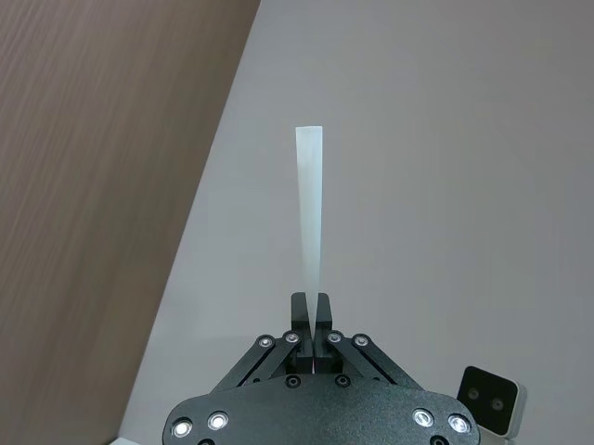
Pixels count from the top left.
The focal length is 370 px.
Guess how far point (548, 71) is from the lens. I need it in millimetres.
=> 673 mm
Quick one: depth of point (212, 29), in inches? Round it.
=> 26 in
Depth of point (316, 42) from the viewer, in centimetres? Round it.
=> 76 cm
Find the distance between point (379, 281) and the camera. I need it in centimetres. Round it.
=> 66 cm
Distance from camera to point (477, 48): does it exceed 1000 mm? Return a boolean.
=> false
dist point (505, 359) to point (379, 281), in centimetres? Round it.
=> 24 cm
